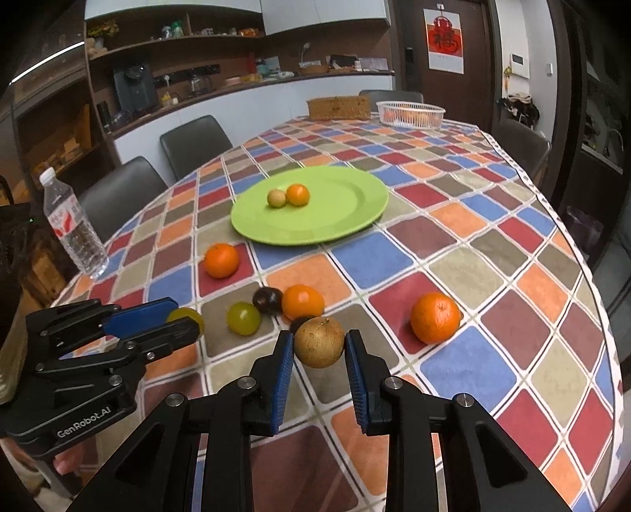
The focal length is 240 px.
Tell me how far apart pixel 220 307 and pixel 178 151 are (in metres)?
1.06

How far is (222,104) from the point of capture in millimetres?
1120

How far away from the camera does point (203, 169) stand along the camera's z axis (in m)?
0.60

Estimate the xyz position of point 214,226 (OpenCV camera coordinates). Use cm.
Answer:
(-16.0, -6.9, 34.5)

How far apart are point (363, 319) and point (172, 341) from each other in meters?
0.15

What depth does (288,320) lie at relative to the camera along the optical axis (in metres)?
0.21

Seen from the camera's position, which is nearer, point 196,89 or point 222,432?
point 222,432

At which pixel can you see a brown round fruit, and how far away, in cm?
(319, 342), 11.1 cm

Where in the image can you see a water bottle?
[73,228]

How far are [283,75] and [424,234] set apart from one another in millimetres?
2193

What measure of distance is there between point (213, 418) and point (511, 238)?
0.36m

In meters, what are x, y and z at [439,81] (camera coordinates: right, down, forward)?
(1.103, -1.749, 1.519)

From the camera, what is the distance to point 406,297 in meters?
0.21

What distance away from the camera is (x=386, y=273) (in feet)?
0.77

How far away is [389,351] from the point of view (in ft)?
0.58

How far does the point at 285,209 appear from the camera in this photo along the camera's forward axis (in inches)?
13.28

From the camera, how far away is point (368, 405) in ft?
0.23

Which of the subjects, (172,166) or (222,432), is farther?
(172,166)

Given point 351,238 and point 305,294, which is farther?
point 351,238
